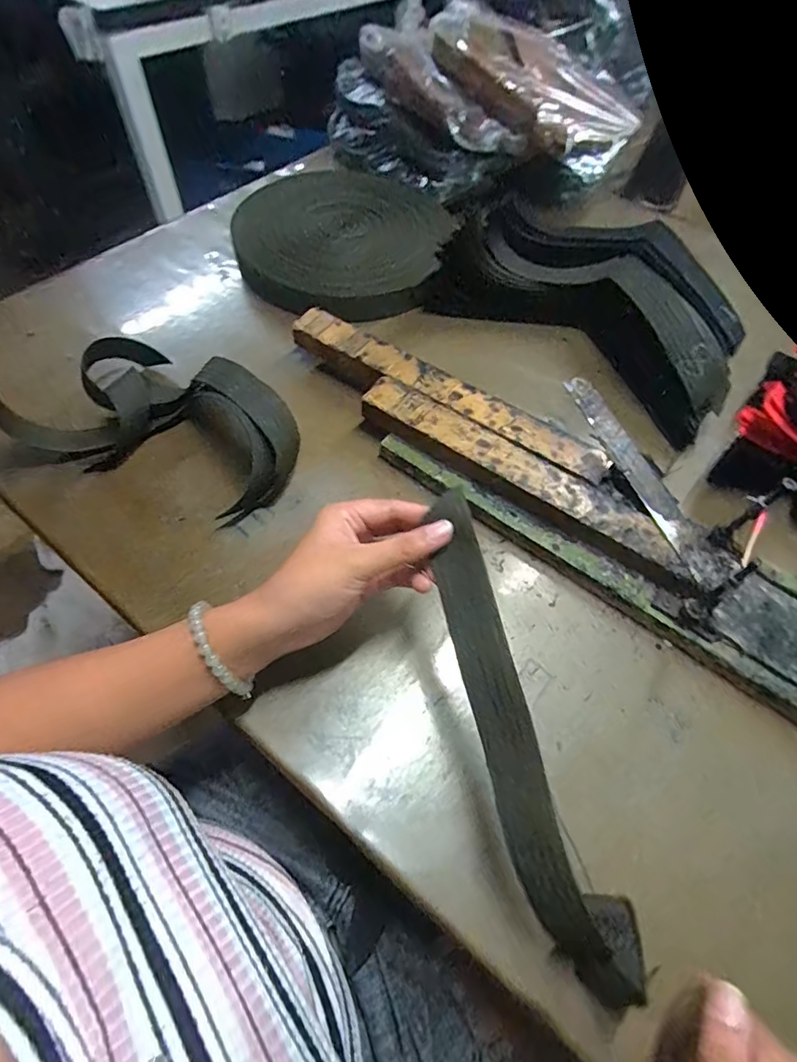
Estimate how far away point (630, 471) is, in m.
0.418
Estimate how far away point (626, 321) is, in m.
0.523
